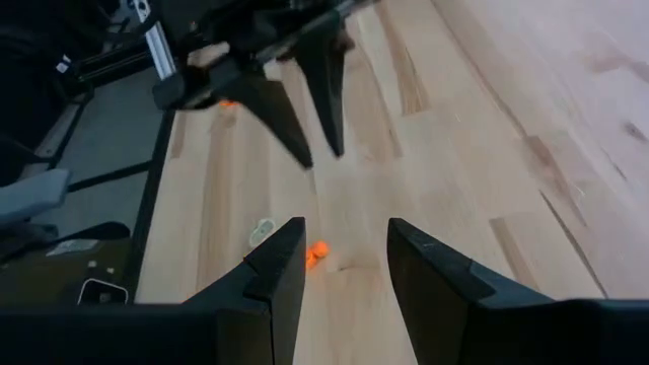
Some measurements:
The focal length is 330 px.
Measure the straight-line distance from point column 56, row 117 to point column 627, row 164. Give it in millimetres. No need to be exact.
Straight line: 3111 mm.
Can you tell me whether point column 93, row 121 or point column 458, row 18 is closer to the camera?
The closer one is point column 458, row 18.
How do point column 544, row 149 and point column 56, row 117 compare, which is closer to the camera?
It's point column 544, row 149.
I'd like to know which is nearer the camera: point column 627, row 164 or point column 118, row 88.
That would be point column 627, row 164.
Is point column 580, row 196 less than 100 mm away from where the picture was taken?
no
